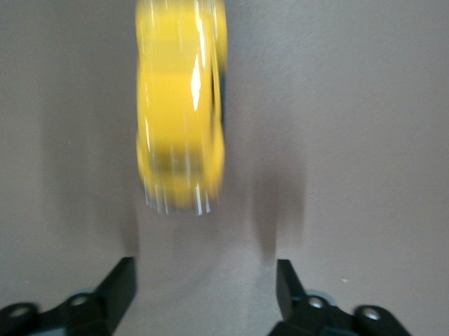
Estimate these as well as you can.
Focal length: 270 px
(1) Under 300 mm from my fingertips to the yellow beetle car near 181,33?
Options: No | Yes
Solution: Yes
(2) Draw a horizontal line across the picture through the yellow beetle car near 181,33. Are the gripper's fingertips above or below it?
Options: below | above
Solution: below
